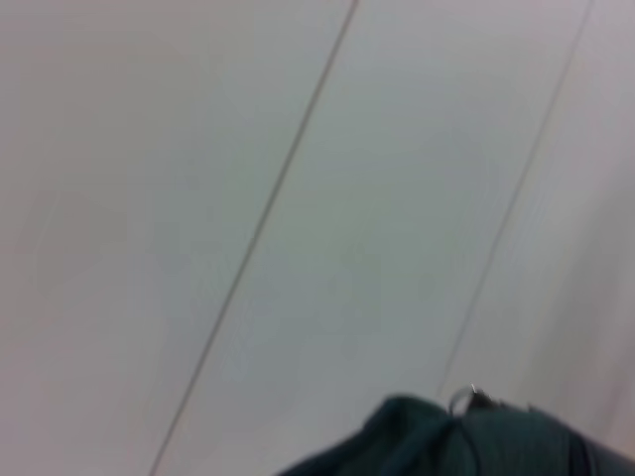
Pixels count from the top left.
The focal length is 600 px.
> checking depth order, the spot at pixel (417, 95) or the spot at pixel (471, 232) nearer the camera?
The spot at pixel (417, 95)
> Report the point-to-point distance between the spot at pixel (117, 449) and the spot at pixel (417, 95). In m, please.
Around 0.434 meters
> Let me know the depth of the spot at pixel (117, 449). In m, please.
Around 0.493 meters
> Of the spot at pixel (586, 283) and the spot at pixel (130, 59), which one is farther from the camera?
The spot at pixel (586, 283)
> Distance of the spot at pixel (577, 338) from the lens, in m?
Around 1.026 meters
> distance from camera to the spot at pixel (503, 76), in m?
Around 0.710 meters
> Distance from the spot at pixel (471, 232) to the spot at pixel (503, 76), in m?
Around 0.187 meters
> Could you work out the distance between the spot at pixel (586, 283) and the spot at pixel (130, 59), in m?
Around 0.838 meters
